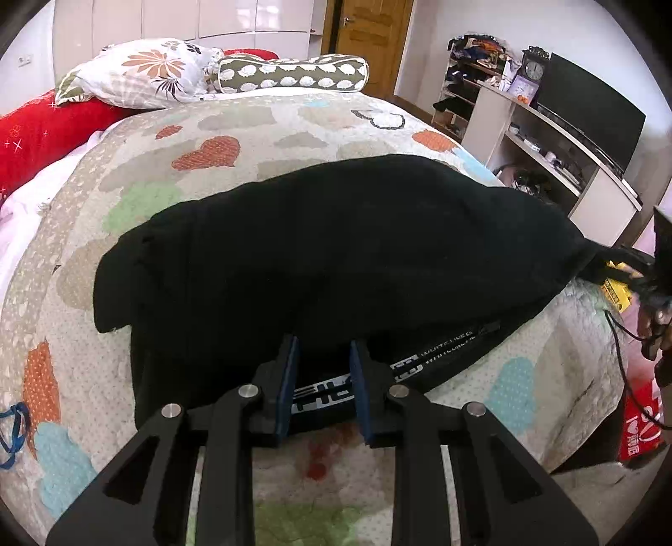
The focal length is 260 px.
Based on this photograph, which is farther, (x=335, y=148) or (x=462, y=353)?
(x=335, y=148)

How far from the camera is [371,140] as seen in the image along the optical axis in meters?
0.33

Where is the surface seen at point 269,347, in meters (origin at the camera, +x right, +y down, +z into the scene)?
(-0.025, 0.035, 0.118)

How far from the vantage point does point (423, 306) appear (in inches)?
5.74

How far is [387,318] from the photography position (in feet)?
0.45

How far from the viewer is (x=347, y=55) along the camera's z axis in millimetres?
517

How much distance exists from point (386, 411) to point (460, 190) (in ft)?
0.77

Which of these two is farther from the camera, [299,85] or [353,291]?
[299,85]

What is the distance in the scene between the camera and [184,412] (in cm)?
6.4

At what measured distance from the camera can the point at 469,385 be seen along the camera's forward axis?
132 millimetres

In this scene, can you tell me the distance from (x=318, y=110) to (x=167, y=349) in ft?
1.47

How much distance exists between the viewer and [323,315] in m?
0.13

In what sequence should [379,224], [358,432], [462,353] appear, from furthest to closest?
[379,224] > [462,353] > [358,432]

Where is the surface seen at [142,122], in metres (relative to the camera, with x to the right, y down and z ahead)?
(-0.374, -0.315, 0.367)

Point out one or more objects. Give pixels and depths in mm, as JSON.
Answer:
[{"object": "patterned quilt", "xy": [235, 126], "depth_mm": 325}, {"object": "bolster", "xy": [294, 74], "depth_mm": 499}, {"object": "white-lettered waistband", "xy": [424, 357], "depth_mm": 139}]

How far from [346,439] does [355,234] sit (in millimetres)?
122

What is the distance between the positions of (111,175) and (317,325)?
1.138 ft

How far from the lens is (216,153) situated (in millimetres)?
276
